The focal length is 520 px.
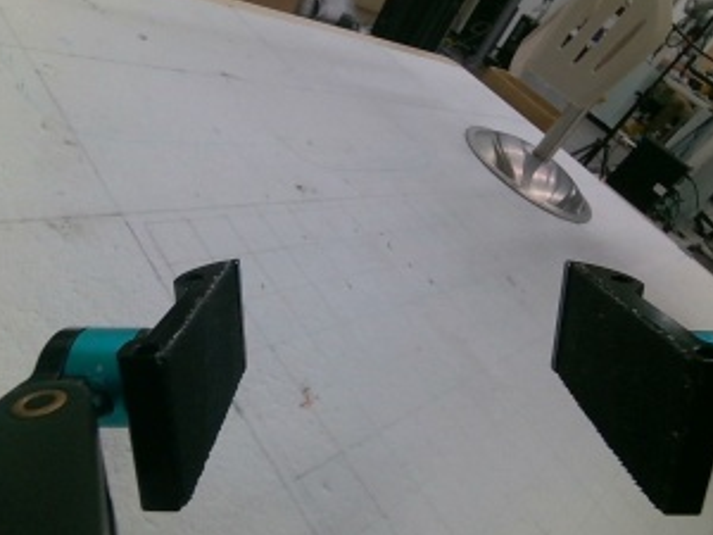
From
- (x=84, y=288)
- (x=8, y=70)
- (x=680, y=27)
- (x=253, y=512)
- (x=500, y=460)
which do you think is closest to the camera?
(x=253, y=512)

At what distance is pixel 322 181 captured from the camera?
30.2cm

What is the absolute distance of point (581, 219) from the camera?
19.12 inches

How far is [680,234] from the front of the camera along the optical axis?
2992mm

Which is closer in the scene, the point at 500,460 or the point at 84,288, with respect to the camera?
the point at 84,288

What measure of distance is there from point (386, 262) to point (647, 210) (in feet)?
9.935

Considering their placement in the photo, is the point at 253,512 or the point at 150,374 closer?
the point at 150,374

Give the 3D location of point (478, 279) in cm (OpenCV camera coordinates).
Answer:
(7.3, 0.7, 31.0)

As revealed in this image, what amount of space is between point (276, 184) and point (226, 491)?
17.1cm

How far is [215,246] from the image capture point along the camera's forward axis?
0.218m

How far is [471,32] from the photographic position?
11.364 feet

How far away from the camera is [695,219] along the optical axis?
10.367 feet

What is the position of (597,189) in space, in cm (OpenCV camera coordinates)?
(29.7, -9.7, 63.6)

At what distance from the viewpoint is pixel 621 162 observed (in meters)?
2.859

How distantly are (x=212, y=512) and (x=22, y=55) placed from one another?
0.240m

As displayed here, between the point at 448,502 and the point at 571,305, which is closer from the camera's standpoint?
the point at 571,305

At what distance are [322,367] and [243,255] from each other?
62 millimetres

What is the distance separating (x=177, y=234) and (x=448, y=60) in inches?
25.12

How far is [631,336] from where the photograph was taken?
0.269 feet

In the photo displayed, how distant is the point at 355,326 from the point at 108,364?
0.506ft

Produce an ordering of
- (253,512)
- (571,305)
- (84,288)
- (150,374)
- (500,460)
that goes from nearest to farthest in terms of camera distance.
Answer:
(150,374)
(571,305)
(253,512)
(84,288)
(500,460)

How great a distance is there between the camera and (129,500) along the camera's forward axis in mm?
123

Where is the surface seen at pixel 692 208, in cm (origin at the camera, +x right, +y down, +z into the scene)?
(190.2, -33.6, 291.8)
